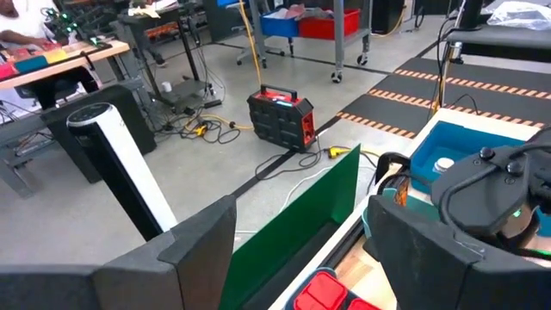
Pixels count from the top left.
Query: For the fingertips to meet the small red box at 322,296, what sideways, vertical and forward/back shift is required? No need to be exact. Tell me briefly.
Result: Head 2 in right, 9 in down and 7 in forward.
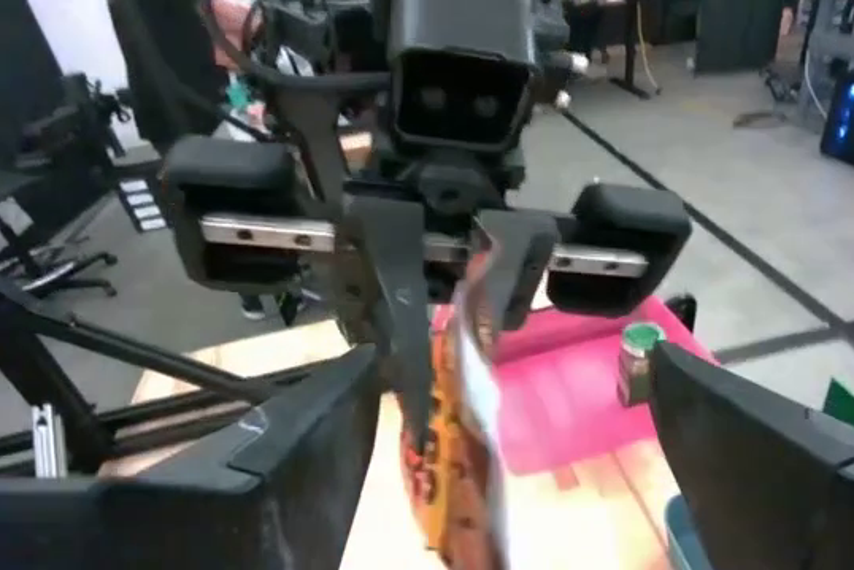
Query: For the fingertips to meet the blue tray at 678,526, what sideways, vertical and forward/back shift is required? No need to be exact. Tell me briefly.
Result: Head 6 in right, 12 in down and 10 in forward.
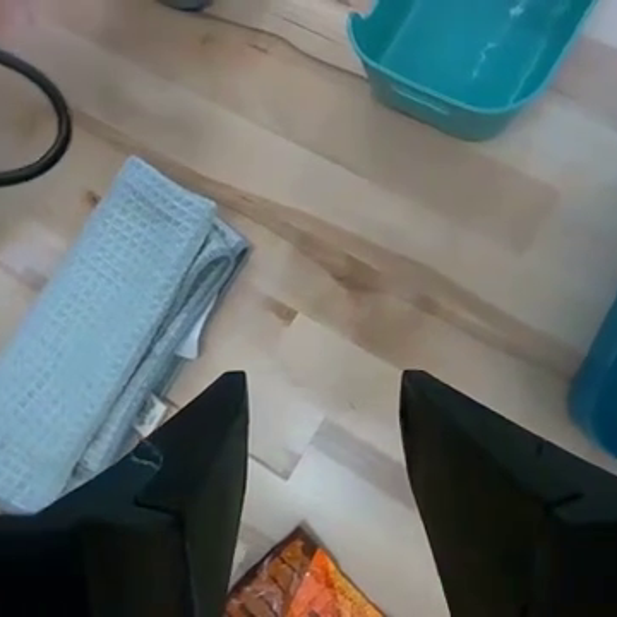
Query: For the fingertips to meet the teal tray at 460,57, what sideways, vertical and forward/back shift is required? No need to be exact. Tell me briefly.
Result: Head 4 in right, 3 in up and 10 in forward.
